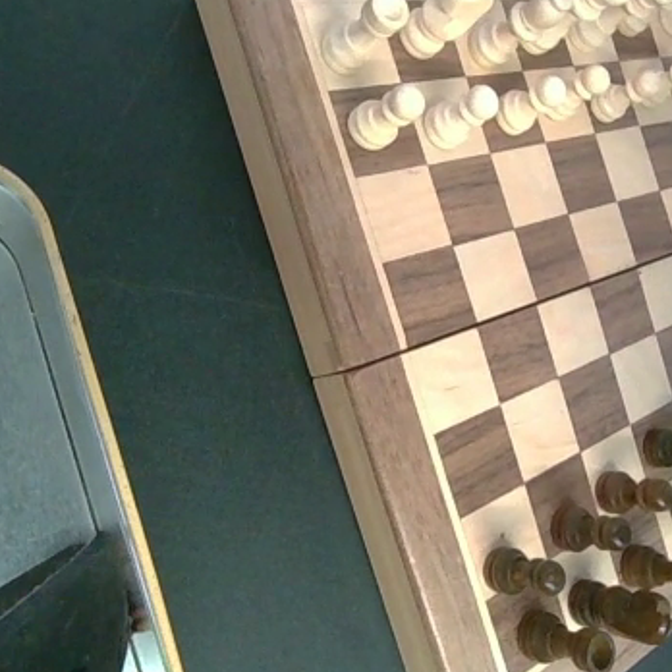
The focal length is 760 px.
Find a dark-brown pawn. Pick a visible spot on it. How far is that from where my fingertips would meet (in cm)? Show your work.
Where the fingertips would meet: pixel (405, 589), depth: about 9.6 cm
Dark-brown pawn: pixel (545, 640), depth: about 25.2 cm
Forward = object depth - fingertip depth = 25.2 - 9.6 = 15.6 cm
Right of the fingertips: about 4.8 cm
Down from the fingertips: about 7.1 cm
Total distance = sqrt(forward^2 + right^2 + down^2) = sqrt(15.6^2 + 4.8^2 + 7.1^2) = 17.8 cm
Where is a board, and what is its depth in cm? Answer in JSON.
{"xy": [510, 304], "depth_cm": 27.6}
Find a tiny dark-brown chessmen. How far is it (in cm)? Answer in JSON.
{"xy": [618, 491], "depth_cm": 28.2}
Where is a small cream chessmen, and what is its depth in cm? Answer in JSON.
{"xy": [373, 124], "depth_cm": 24.2}
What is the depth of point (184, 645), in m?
0.22
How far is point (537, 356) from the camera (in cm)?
28.0
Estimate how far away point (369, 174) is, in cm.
25.0
